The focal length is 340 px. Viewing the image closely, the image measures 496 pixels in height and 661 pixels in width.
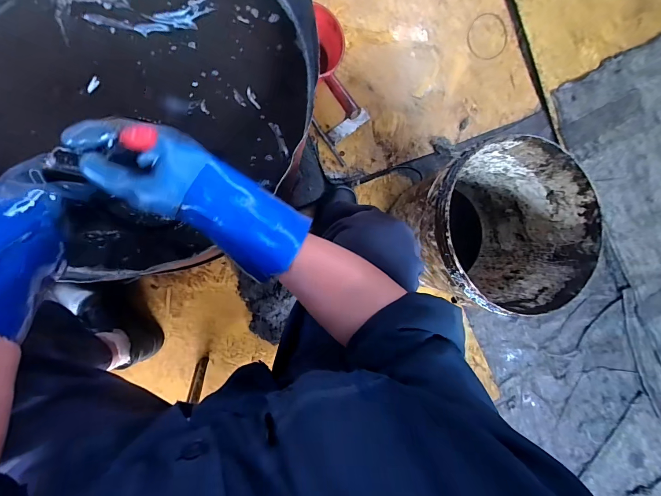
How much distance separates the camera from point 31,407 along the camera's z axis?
0.365 meters

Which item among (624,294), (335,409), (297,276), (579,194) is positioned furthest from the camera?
(624,294)

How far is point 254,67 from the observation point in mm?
508

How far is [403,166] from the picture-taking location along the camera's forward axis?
33.13 inches

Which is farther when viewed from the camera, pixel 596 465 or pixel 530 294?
pixel 596 465

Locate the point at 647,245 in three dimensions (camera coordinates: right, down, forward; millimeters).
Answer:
(732, -7, 779)

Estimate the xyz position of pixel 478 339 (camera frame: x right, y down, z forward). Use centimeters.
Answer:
(35.2, 21.9, 80.4)

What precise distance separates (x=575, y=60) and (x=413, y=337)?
998mm

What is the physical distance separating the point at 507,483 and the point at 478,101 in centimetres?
89.5

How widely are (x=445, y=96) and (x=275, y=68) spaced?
52.5cm

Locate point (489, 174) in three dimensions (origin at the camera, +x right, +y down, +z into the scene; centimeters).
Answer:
(33.7, -15.5, 71.2)

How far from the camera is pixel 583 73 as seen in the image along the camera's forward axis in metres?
0.880

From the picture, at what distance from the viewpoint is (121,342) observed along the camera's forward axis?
0.641 m

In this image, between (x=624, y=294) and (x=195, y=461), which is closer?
(x=195, y=461)

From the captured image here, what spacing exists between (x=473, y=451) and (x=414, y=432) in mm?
38

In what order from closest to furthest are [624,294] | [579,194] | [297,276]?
[297,276], [579,194], [624,294]

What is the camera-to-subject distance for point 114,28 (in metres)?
0.470

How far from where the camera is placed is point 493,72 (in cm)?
86.1

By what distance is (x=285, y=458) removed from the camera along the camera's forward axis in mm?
231

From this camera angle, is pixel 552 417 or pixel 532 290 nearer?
pixel 532 290

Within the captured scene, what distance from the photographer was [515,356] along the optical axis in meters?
0.811

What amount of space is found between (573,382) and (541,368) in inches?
2.72

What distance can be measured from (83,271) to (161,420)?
242 mm
